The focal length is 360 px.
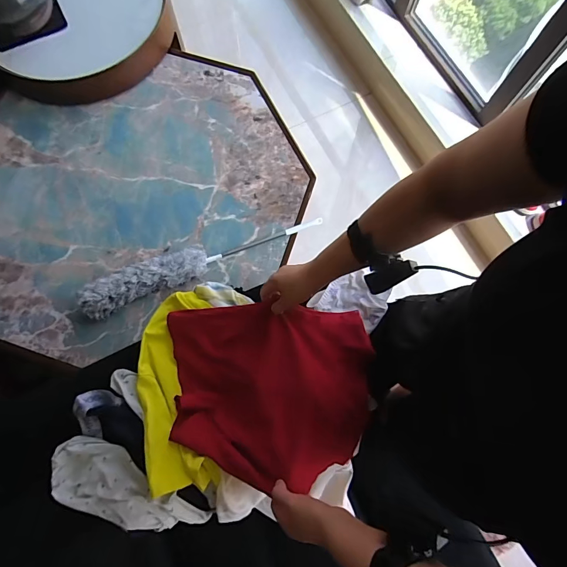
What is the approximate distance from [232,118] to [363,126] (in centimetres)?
74.4

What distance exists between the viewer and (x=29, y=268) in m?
1.111

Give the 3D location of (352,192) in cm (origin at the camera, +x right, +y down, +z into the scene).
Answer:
(32.1, -42.5, 166.9)

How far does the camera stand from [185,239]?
44.99 inches

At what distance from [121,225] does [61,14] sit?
0.765 metres

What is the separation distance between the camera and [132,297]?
1.058 metres

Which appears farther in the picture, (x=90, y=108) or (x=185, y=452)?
(x=90, y=108)

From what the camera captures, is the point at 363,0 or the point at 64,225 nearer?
the point at 64,225

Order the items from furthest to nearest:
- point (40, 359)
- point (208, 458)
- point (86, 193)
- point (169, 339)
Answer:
point (86, 193)
point (40, 359)
point (169, 339)
point (208, 458)

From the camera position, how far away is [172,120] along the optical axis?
1.261 metres

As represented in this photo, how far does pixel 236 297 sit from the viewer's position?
0.693 metres

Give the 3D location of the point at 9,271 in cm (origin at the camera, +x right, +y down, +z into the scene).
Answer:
(-85.1, -3.7, 111.2)

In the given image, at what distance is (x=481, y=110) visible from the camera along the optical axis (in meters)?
1.417

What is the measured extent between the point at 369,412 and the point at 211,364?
323mm

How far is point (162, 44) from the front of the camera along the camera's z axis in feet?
4.219

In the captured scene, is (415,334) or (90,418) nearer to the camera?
(415,334)

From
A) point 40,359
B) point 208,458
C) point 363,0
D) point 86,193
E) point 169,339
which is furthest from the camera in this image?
point 363,0

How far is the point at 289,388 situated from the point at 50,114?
129.9 centimetres

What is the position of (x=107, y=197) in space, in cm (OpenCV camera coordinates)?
(-57.9, -28.3, 118.0)

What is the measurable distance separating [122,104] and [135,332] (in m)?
0.815

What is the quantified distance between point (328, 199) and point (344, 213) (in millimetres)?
101

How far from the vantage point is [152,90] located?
126.8 cm

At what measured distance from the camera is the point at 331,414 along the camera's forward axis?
2.117 ft
